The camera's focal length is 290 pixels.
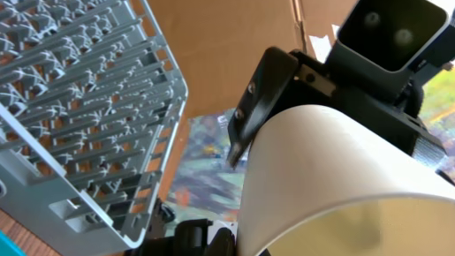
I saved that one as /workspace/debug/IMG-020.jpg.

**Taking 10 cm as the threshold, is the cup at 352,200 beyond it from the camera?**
no

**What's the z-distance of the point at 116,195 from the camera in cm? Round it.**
Looks like 44 cm.

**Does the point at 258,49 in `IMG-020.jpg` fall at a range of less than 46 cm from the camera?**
no

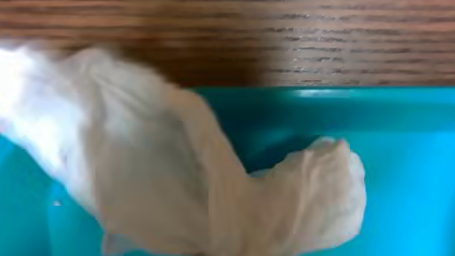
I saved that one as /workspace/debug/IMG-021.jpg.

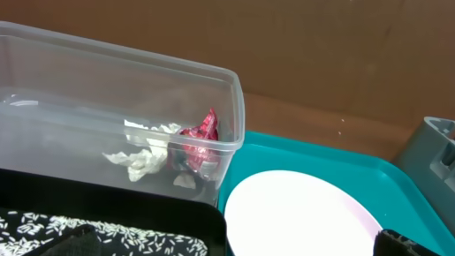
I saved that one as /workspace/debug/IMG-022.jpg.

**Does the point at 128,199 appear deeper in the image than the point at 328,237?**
no

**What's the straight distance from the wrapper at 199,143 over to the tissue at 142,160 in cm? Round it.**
Around 6 cm, point to point.

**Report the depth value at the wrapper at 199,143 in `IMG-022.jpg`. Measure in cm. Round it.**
About 25 cm.

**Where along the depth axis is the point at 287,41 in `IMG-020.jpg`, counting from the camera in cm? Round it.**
Somewhere near 85 cm.

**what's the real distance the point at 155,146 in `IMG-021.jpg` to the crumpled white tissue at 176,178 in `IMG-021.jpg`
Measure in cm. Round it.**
About 1 cm apart.

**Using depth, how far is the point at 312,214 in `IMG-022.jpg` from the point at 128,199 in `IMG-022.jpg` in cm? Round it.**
I get 21 cm.

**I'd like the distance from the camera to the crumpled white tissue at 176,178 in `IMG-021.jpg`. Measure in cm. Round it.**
Looks like 9 cm.

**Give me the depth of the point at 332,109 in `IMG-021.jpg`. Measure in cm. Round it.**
I'd say 8 cm.

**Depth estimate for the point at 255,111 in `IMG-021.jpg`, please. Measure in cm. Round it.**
Roughly 8 cm from the viewpoint.

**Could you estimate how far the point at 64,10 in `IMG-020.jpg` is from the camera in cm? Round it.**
Estimated at 51 cm.

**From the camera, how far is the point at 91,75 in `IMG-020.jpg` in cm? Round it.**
The depth is 50 cm.

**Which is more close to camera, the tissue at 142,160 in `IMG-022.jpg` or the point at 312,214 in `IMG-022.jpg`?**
the tissue at 142,160 in `IMG-022.jpg`

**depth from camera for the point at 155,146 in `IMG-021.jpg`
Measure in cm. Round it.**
9 cm from the camera.

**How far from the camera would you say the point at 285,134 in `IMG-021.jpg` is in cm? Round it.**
Roughly 9 cm.

